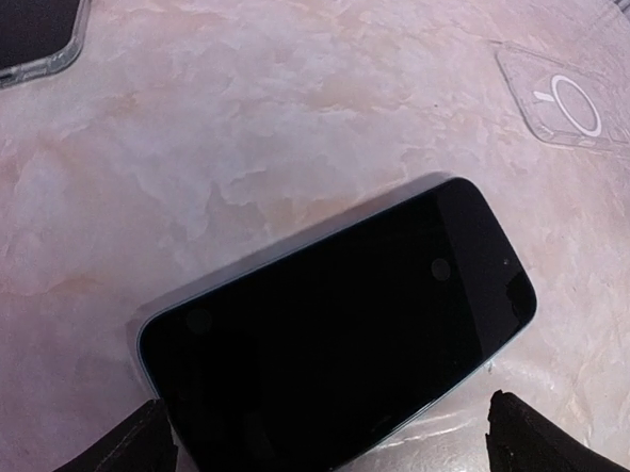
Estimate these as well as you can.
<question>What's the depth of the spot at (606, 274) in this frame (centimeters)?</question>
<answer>The camera is 17.5 centimeters from the spot at (606, 274).</answer>
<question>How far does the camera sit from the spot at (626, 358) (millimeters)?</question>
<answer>Approximately 162 millimeters.</answer>
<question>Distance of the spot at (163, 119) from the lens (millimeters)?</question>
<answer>The depth is 137 millimeters.</answer>
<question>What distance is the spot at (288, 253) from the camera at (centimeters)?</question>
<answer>Close to 13.3 centimeters.</answer>
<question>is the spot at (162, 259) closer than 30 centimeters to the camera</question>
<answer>yes</answer>
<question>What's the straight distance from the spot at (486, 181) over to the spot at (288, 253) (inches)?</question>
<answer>My estimate is 4.1 inches.</answer>
